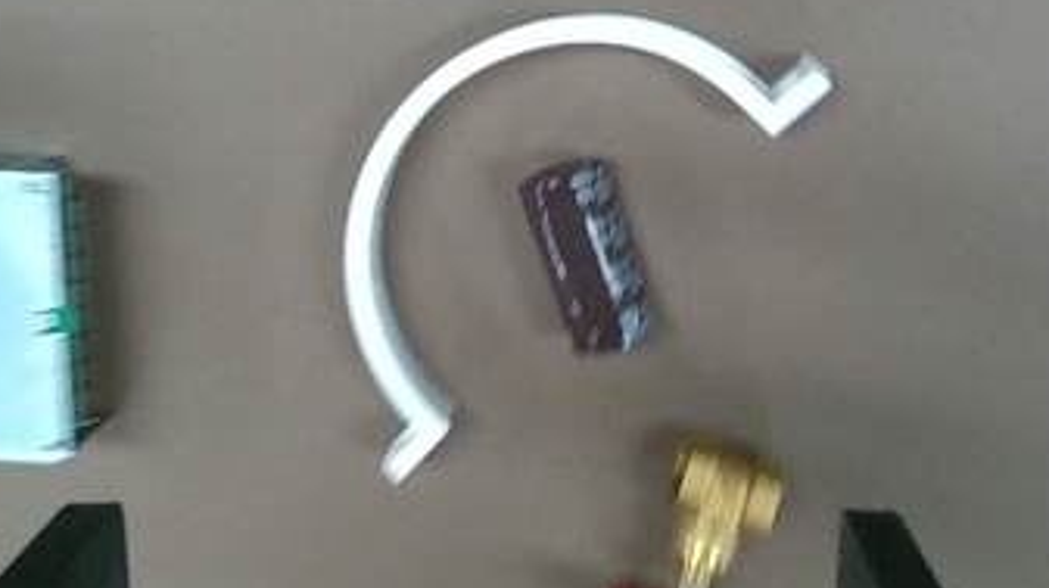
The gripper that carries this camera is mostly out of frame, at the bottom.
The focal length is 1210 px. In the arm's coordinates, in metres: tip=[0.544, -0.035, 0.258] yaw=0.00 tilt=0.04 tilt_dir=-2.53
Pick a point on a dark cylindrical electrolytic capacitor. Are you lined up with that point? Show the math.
Dark cylindrical electrolytic capacitor: at (580, 222)
Spot straight below the gripper: (549, 228)
Offset right in the image ~ 0.010 m
Offset up in the image ~ 0.002 m
Image right, in the arm's axes = (cos(yaw), sin(yaw)) = (cos(0.00), sin(0.00)) = (1.000, 0.000)
Image up, in the arm's axes = (-sin(yaw), cos(yaw)) = (0.000, 1.000)
Move = offset right * image right + offset up * image up = 0.010 * (1.000, 0.000) + 0.002 * (0.000, 1.000) = (0.010, 0.002) m
New position = tip + move = (0.544, -0.035) + (0.010, 0.002) = (0.554, -0.033) m
Distance to move = sqrt(0.010**2 + 0.002**2) = 0.010 m
Lined up (within 0.02 m)? 0.010 < 0.02, so yes
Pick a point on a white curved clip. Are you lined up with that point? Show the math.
White curved clip: at (779, 104)
Spot straight below the gripper: (549, 228)
Offset right in the image ~ 0.075 m
Offset up in the image ~ 0.041 m
Image right, in the arm's axes = (cos(yaw), sin(yaw)) = (cos(0.00), sin(0.00)) = (1.000, 0.000)
Image up, in the arm's axes = (-sin(yaw), cos(yaw)) = (0.000, 1.000)
Move = offset right * image right + offset up * image up = 0.075 * (1.000, 0.000) + 0.041 * (0.000, 1.000) = (0.075, 0.041) m
New position = tip + move = (0.544, -0.035) + (0.075, 0.041) = (0.619, 0.006) m
Distance to move = sqrt(0.075**2 + 0.041**2) = 0.085 m
Lined up (within 0.02 m)? 0.085 >= 0.02, so no
